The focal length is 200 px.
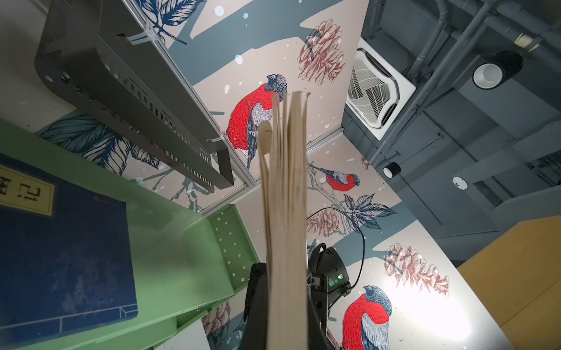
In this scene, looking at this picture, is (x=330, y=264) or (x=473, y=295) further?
(x=473, y=295)

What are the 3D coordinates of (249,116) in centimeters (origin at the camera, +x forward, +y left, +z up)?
(62.7, 9.4, 16.2)

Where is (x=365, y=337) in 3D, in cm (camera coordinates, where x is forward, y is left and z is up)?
(71.7, -31.3, -56.9)

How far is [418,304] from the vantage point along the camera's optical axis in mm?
722

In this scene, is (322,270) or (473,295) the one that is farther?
(473,295)

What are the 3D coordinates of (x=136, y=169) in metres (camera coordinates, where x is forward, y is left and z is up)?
(0.544, 0.395, 0.005)

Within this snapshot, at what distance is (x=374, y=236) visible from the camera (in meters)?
0.813

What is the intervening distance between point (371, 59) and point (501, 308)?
2083 millimetres

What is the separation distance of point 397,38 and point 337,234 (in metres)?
2.216

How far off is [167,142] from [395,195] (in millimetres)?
880

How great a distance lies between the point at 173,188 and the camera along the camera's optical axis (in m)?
0.700

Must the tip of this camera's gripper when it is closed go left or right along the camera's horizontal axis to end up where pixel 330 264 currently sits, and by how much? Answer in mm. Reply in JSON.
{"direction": "right", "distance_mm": 82}

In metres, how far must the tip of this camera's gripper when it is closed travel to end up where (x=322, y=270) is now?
0.250

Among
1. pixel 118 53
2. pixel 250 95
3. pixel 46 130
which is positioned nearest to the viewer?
pixel 118 53

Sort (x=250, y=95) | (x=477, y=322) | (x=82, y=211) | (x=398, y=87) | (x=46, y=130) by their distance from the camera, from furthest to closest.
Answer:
(x=398, y=87), (x=477, y=322), (x=250, y=95), (x=46, y=130), (x=82, y=211)

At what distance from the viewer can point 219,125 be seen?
22.97 inches

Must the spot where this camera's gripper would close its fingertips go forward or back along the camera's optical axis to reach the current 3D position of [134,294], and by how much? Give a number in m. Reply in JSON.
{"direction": "forward", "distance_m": 0.099}

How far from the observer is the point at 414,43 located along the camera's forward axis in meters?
1.934

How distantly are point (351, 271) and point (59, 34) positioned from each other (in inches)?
36.47

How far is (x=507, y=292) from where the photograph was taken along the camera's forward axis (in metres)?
1.024

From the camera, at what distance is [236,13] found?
382 mm

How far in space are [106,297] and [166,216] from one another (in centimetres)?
19.5

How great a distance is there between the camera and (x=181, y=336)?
24.52 inches

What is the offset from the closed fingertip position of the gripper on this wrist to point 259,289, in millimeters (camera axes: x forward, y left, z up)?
(-7, 9, 0)

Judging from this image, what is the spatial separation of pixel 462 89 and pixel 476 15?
57.0 cm

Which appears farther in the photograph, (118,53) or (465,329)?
(465,329)

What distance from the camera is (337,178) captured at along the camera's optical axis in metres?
0.929
